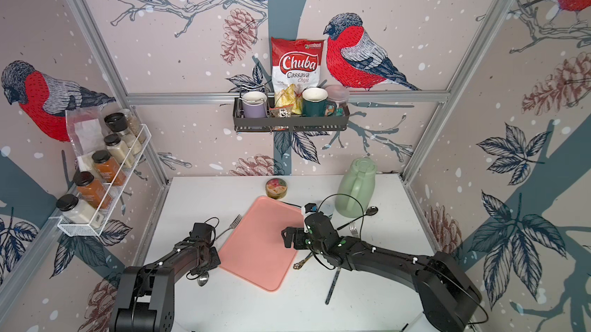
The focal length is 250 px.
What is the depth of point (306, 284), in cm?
89.8
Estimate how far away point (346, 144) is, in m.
1.181
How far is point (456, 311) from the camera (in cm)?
45.2
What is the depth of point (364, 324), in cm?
82.7
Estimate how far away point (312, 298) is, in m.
0.865
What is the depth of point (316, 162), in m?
1.247
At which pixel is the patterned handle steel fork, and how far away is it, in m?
(330, 292), 0.874 m
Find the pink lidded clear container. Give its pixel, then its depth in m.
(340, 97), 0.851 m
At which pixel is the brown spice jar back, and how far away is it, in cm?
(133, 123), 86.3 cm
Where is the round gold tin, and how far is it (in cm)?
(276, 188), 115.2 cm
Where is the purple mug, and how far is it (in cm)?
(254, 104), 82.1 cm
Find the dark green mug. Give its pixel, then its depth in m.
(316, 102), 0.809 m
